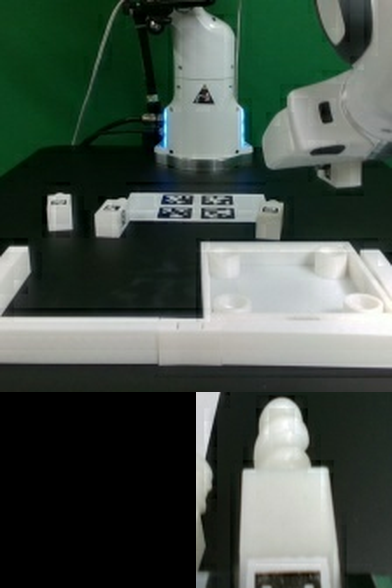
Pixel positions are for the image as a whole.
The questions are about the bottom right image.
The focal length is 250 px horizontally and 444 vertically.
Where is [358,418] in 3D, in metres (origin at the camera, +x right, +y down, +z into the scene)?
(0.061, -0.038, 0.247)

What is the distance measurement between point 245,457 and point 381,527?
115 mm

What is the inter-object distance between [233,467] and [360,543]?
0.348ft

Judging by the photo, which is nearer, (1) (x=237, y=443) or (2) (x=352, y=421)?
(1) (x=237, y=443)

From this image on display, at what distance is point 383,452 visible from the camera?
0.779 ft

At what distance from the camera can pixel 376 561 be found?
0.665ft

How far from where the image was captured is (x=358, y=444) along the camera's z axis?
23.6 centimetres

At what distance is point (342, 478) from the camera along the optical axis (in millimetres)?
222

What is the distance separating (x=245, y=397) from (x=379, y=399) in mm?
132

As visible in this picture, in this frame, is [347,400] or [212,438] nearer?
[212,438]

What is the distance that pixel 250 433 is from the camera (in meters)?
0.222

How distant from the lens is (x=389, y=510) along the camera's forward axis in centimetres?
21.9

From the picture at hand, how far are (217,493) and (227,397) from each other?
0.059 metres

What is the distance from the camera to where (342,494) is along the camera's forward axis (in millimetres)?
217

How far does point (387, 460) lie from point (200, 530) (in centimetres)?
16.3

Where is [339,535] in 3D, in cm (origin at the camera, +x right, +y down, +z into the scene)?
(3.5, 2.0, 20.5)

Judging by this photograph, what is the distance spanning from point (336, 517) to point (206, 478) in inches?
4.01

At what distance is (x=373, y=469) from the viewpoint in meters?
0.230

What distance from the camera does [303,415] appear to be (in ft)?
0.781

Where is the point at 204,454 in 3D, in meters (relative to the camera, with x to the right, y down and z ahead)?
(-0.075, -0.017, 0.209)
